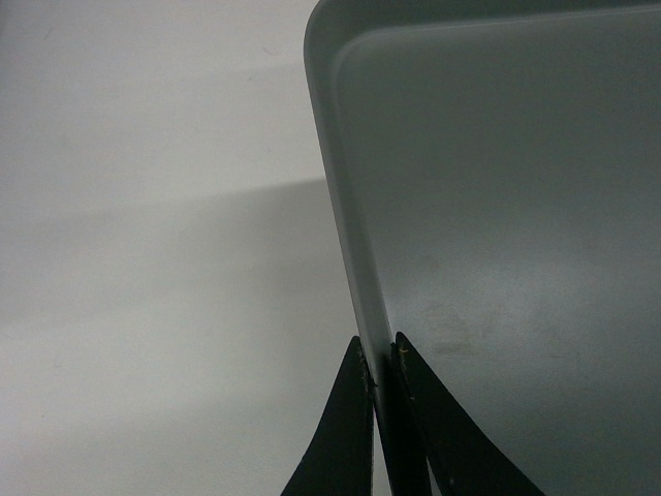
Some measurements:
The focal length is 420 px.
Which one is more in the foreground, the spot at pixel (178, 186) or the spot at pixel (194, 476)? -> The spot at pixel (194, 476) is closer to the camera.
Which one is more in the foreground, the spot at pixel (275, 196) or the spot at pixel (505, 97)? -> The spot at pixel (505, 97) is closer to the camera.
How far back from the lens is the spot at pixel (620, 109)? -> Around 13.7 cm.
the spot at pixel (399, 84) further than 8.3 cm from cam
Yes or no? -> Yes
